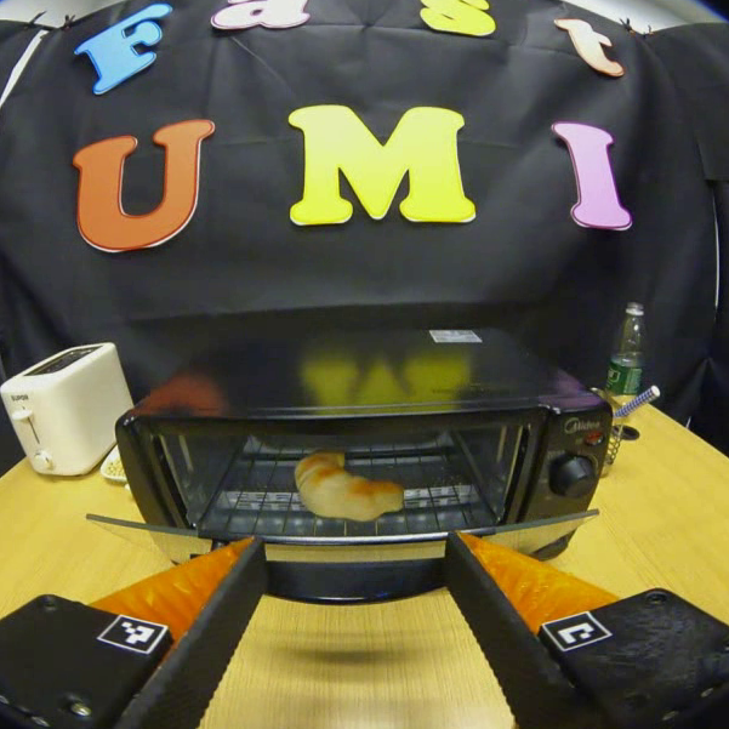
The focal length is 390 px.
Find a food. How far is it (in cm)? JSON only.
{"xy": [340, 496], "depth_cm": 27.9}
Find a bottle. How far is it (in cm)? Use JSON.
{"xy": [625, 371], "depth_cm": 47.9}
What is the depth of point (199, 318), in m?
0.637
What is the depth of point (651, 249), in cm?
60.5
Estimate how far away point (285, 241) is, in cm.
61.6
